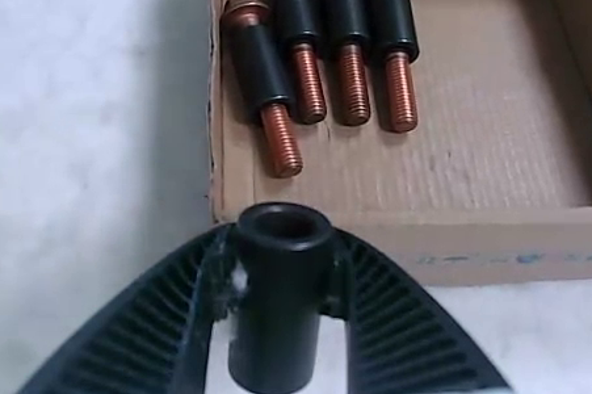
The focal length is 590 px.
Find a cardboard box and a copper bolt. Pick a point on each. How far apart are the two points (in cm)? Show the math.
Cardboard box: pixel (555, 160), depth ≈ 22.0 cm
Copper bolt: pixel (398, 67), depth ≈ 22.2 cm
Difference across the image ≈ 6.8 cm
Depth difference = 22.2 - 22.0 = 0.2 cm
Distance = sqrt(difference across the image^2 + depth difference^2) = sqrt(6.8^2 + 0.2^2) = 6.8 cm
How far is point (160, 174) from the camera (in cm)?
20.5
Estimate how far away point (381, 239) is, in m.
0.155
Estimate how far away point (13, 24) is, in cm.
23.3
